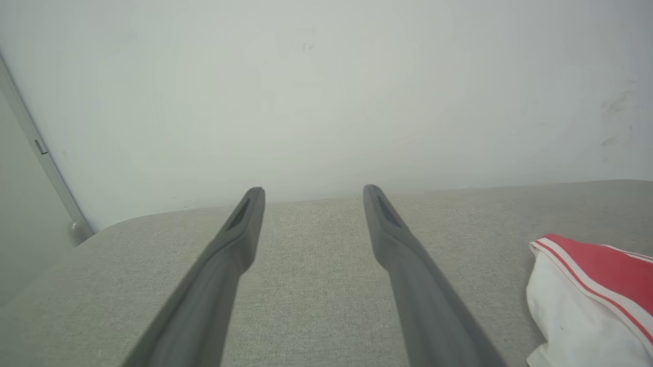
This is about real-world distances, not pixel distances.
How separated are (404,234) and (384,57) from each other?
52.0cm

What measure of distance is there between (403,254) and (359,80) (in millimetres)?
515

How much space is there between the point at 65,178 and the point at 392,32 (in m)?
0.876

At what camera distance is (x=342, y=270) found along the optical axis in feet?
0.916

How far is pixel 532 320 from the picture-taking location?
0.210 metres

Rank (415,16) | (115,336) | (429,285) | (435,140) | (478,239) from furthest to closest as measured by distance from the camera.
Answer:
(435,140) > (415,16) > (478,239) > (115,336) > (429,285)

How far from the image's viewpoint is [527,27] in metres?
0.493

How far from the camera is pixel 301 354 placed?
20.2 centimetres

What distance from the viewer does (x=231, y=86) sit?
53.5 cm

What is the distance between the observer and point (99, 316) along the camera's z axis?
24.7 centimetres

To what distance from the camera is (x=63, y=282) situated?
299 mm

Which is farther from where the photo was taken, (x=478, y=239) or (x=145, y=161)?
(x=145, y=161)

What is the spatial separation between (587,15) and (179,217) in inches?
35.83

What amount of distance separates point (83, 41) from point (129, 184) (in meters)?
0.333

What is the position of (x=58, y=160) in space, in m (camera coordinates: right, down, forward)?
(-0.677, -0.035, 0.599)

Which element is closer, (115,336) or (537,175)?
(115,336)

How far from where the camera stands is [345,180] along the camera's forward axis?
2.047 ft

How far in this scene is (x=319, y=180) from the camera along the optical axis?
624 millimetres

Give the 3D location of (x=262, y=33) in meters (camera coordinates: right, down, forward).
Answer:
(-0.125, -0.285, 0.495)

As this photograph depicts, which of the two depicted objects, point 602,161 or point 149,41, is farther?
point 602,161

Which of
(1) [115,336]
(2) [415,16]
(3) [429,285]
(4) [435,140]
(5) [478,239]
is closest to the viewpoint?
(3) [429,285]

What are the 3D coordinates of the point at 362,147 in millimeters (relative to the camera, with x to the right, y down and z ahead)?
(89, -66, 591)
